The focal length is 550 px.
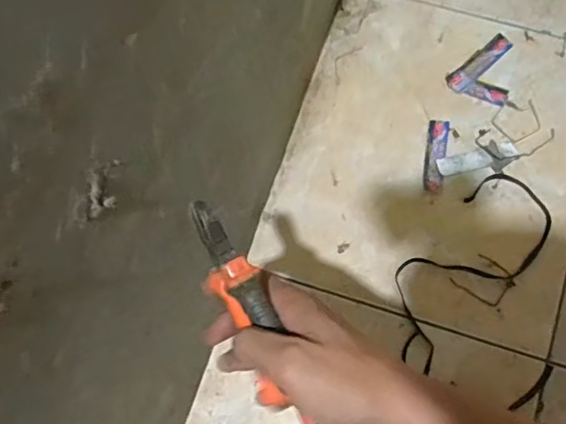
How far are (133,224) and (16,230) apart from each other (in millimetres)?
103

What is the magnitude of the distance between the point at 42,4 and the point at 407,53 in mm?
535

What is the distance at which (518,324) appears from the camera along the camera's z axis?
0.555 m

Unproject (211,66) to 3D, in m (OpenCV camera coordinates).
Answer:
(-0.047, -0.100, 0.400)

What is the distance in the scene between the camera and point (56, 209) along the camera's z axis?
282 millimetres

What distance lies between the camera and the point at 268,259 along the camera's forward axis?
0.617 m

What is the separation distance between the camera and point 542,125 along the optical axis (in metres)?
0.635

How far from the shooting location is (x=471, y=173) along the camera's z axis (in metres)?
0.624

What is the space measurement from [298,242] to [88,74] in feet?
1.232

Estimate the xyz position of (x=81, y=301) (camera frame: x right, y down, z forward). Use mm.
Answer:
(-113, 53, 323)

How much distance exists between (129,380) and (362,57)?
1.559 feet

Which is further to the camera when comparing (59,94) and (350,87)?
(350,87)

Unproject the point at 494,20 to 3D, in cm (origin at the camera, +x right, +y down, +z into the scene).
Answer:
(26.9, -24.1, 69.3)

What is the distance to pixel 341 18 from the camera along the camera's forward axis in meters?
0.726

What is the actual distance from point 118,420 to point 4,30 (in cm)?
30.4

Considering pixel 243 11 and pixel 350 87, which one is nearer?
pixel 243 11

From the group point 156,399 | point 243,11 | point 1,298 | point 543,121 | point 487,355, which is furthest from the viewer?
point 543,121

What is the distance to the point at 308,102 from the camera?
0.682 m

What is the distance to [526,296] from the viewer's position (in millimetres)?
564

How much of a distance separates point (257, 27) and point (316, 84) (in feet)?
0.795

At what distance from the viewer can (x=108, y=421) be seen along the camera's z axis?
407 millimetres

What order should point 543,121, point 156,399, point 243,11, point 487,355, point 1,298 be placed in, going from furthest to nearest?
point 543,121, point 487,355, point 156,399, point 243,11, point 1,298

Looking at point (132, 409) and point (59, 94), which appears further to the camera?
point (132, 409)
